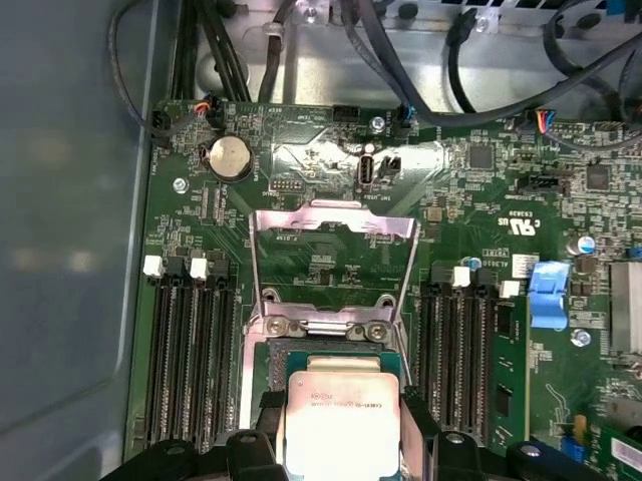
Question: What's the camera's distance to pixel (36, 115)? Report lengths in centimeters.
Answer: 11.7

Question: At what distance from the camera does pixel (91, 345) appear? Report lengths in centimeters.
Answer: 15.7

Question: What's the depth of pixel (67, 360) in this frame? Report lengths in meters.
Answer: 0.142

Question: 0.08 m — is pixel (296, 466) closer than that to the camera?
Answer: No.

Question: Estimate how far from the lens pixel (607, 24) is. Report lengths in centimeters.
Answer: 21.4

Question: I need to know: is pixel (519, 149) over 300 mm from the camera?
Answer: No.

